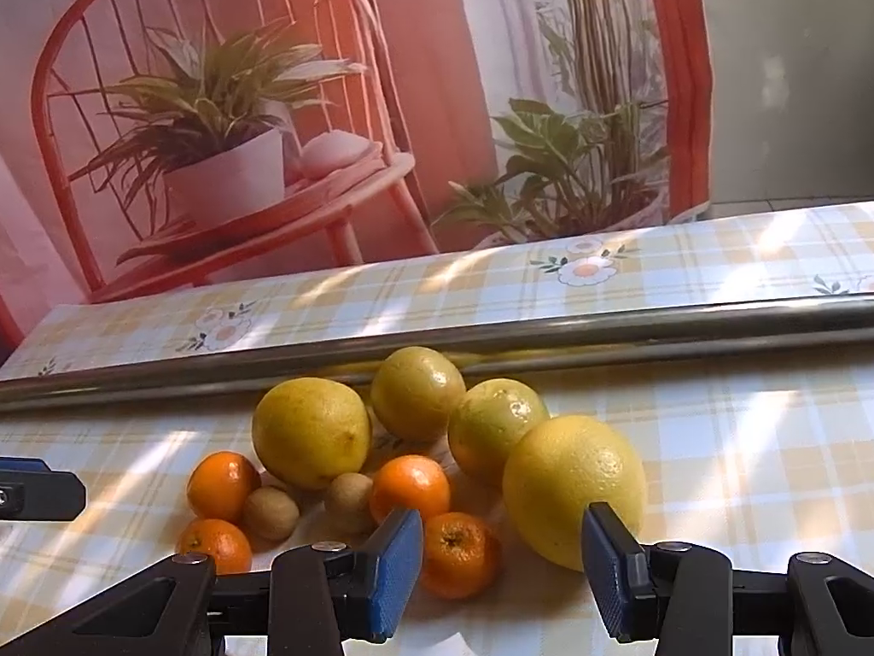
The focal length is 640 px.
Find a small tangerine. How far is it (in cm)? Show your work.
Location: (457, 553)
Edges: (459, 600), (464, 512)
Size in pixels = √((464 - 459)² + (600 - 512)²) = 88 px
Actual size ≈ 3.6 cm
Distance = focal length · actual size / size in pixels = 640 · 3.6 / 88 = 26.2 cm
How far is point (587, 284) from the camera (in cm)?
40.9
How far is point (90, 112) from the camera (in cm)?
54.0
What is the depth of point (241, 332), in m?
0.45
